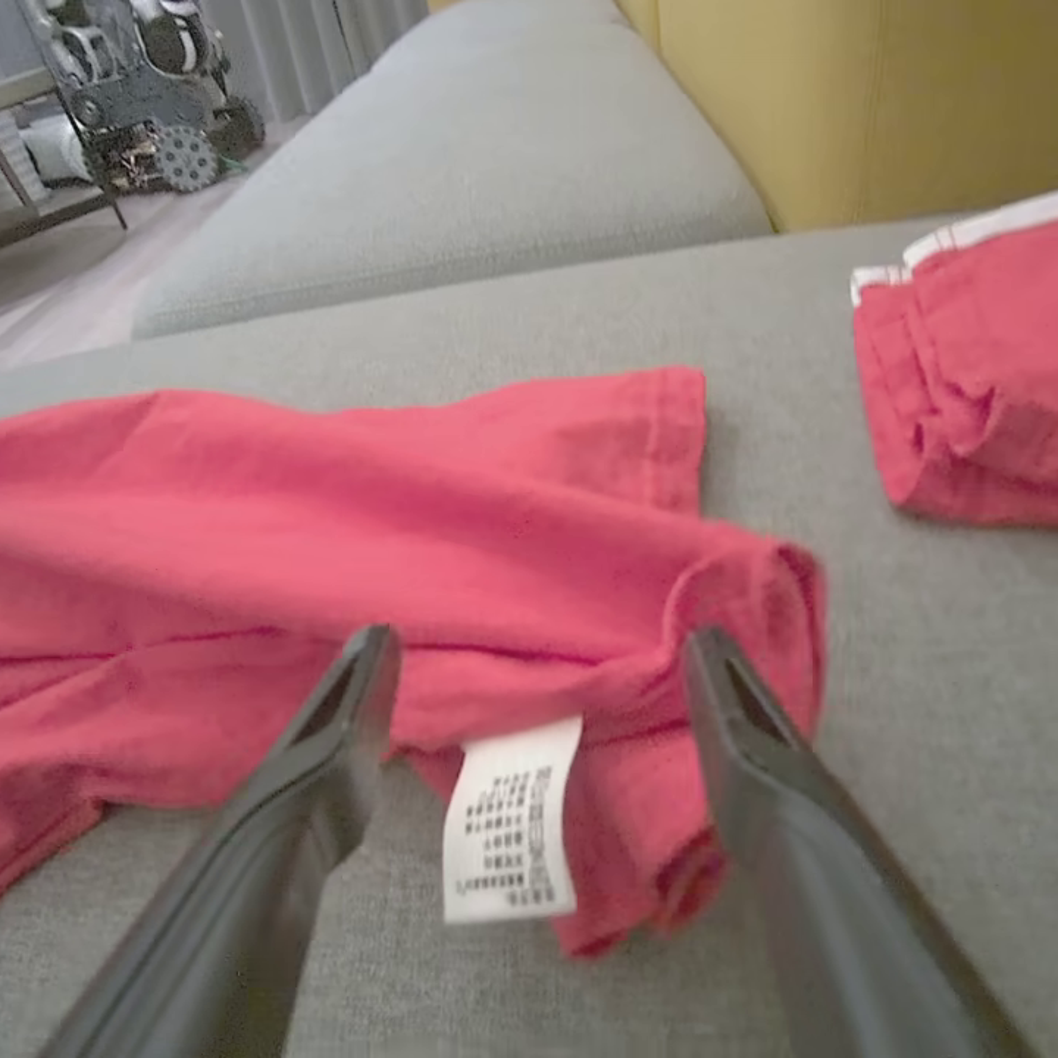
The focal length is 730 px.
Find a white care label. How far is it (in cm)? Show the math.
Location: (509, 814)
Endpoints: (507, 920), (514, 735)
Size in the image = sqrt((514 - 507)^2 + (920 - 735)^2) = 185 px
Actual size: about 2.9 cm
Depth = focal length * actual size / size in the image = 730 * 2.9 / 185 = 11.4 cm
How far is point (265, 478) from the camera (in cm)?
20.1
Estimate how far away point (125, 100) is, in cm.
246.5
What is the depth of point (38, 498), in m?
0.228
